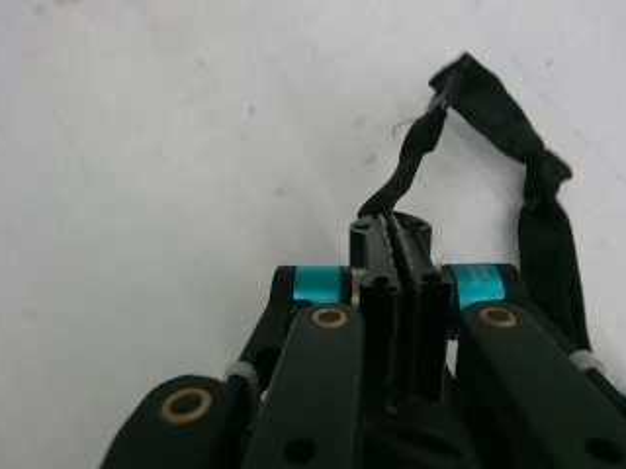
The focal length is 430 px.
The image puts pixel (90, 313) at a depth of 5.0 in.
distance from pixel (157, 342) to pixel (90, 313) is roughly 0.8 in
Taking depth into account, pixel (484, 341) and pixel (89, 348) are 4.3 in apart.
For pixel (568, 137) versus pixel (484, 341), closer to the camera is pixel (484, 341).
The nearer to the camera, of pixel (231, 104) and pixel (89, 348), is pixel (89, 348).
